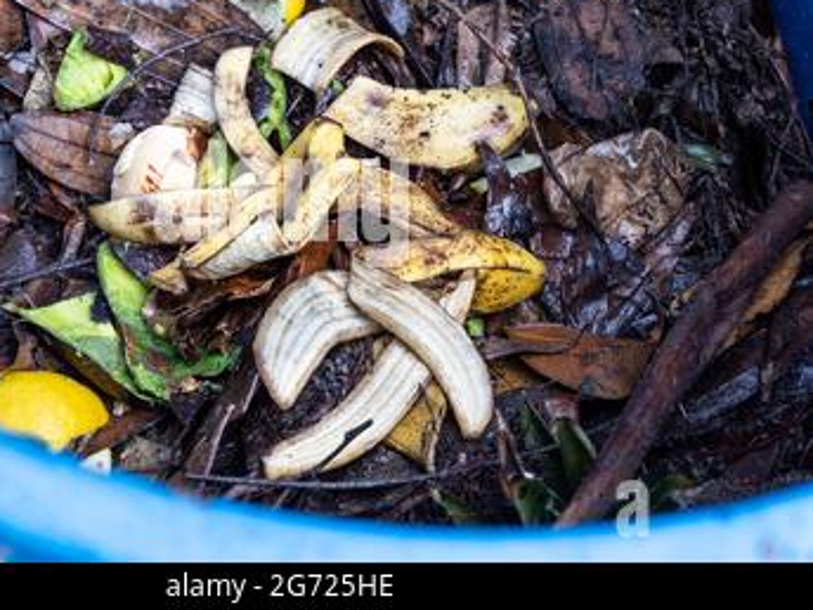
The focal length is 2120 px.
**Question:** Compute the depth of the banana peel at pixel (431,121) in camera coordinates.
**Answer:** It's about 1.190m away.

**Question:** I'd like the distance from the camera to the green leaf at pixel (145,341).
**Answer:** It's roughly 1.135m from the lens.

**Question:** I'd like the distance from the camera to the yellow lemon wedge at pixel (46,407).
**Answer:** Depth: 1.106m.

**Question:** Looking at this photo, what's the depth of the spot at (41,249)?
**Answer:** I'd say 1.204m.

